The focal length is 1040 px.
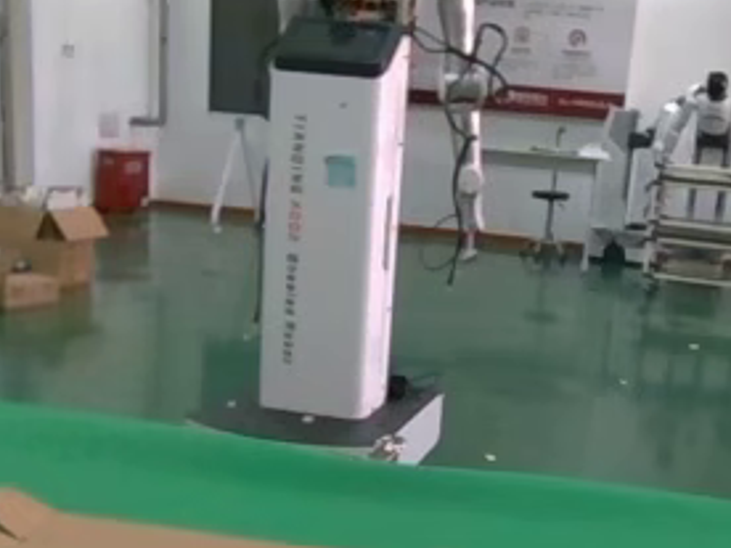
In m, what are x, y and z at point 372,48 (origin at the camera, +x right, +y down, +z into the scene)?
(0.024, -0.526, 2.579)

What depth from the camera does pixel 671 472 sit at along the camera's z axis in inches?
122.80

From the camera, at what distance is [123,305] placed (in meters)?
4.987

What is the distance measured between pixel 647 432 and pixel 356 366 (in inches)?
53.76

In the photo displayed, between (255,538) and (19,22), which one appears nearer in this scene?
(255,538)

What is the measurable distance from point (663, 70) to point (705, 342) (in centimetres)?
226.7

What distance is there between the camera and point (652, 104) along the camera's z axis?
6423 millimetres

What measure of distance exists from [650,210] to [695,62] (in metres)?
1.005

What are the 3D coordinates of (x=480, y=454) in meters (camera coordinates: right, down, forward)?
(0.361, 0.564, 3.214)

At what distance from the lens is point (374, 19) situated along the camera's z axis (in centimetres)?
266.7

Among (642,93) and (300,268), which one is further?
(642,93)

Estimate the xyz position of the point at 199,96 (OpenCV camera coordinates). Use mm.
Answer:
(-1063, -1142, 7270)

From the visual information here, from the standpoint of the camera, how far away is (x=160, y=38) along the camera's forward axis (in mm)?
7392

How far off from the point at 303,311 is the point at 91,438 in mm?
1771

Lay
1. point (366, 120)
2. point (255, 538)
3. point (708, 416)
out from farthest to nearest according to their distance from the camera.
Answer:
1. point (708, 416)
2. point (366, 120)
3. point (255, 538)

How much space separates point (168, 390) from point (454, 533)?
3.202m

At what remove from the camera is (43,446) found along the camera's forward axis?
85.3cm

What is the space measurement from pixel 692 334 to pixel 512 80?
7.801 ft

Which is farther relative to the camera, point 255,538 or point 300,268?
point 300,268

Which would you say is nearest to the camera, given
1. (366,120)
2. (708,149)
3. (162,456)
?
(162,456)

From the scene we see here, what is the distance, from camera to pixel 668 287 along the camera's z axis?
5.944 m

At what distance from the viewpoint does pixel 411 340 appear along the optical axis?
15.134 feet

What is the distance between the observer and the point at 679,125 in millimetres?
6009
